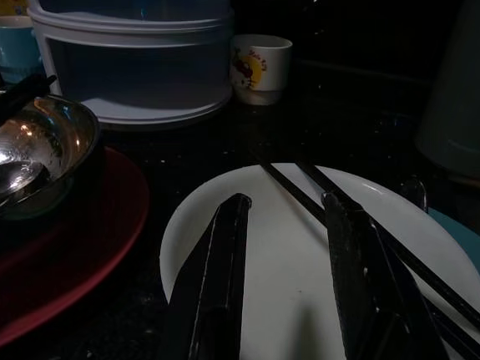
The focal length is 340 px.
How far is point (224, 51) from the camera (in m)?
0.42
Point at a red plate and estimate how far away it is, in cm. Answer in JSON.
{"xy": [70, 258], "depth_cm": 19.6}
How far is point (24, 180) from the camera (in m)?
0.23
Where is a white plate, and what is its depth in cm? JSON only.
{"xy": [286, 267], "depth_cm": 20.3}
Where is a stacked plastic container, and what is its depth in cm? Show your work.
Pixel: (132, 41)
Edge pixels: (39, 47), (229, 47)
Apparent span = 229 − 39 = 190 px
True span ≈ 20.1 cm
Depth = focal length × true span / apparent span = 340 × 20.1 / 190 = 36.0 cm
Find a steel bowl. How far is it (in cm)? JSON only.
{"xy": [36, 154], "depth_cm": 23.5}
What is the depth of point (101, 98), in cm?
37.8
